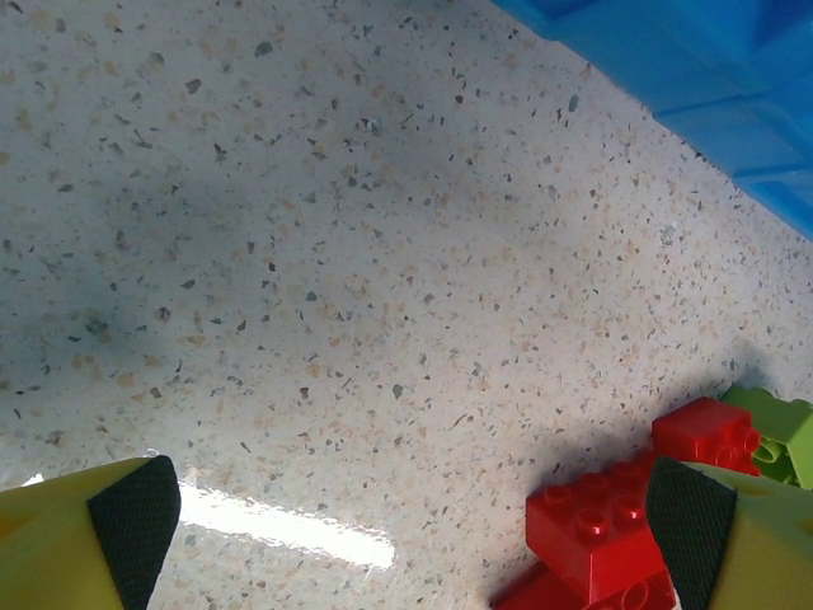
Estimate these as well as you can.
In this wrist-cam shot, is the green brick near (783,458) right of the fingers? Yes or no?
yes

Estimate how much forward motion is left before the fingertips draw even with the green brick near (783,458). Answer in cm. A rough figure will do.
8 cm forward.

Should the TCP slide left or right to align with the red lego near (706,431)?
That's right.

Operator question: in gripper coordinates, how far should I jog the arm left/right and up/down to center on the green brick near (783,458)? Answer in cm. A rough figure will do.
It's 15 cm right and 7 cm down.

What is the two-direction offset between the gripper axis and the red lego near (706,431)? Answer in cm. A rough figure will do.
Move 11 cm right and 5 cm down.

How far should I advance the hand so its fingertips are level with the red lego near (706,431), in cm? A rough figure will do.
That'd be 8 cm.

